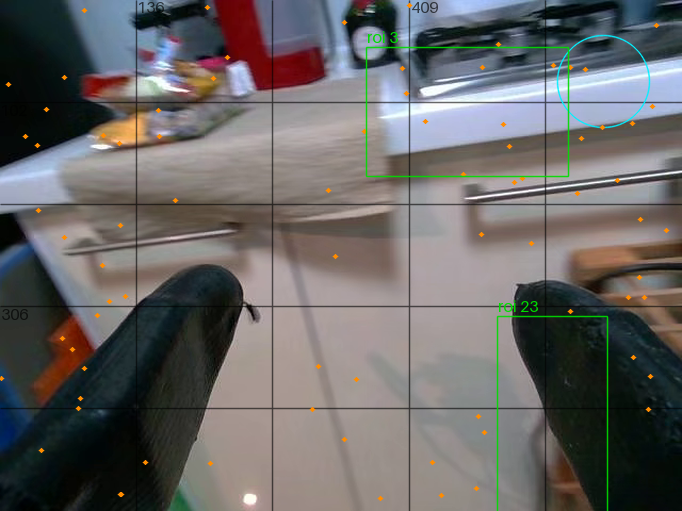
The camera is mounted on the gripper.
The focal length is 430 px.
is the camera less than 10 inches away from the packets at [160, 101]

no

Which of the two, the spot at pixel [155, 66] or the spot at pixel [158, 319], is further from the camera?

the spot at pixel [155, 66]

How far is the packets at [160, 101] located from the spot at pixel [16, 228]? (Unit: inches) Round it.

10 inches

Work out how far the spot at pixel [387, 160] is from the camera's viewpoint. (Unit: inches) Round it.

17 inches

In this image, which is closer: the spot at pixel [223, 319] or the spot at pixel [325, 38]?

the spot at pixel [223, 319]

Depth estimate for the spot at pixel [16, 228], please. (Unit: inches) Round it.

21 inches

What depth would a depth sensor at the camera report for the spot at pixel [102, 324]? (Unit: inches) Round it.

22 inches

